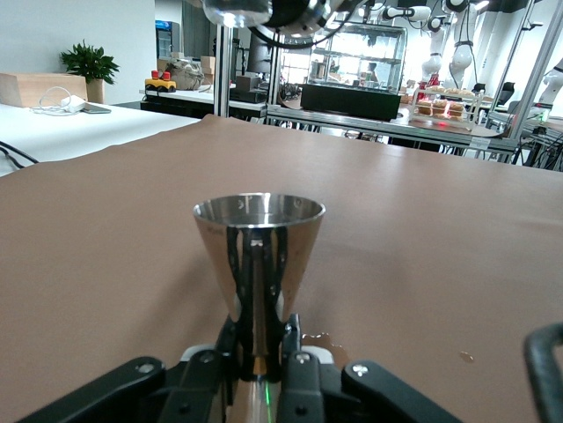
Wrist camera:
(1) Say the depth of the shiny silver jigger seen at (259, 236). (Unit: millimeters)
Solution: 103 mm, roughly.
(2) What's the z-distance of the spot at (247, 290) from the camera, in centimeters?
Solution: Approximately 11.2 cm.
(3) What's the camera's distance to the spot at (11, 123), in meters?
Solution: The depth is 0.849 m.
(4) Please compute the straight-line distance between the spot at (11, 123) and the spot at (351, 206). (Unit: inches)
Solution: They're about 34.3 in apart.
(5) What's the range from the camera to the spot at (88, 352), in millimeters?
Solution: The camera is 238 mm from the spot at (88, 352).
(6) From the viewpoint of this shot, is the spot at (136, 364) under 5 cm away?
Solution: no
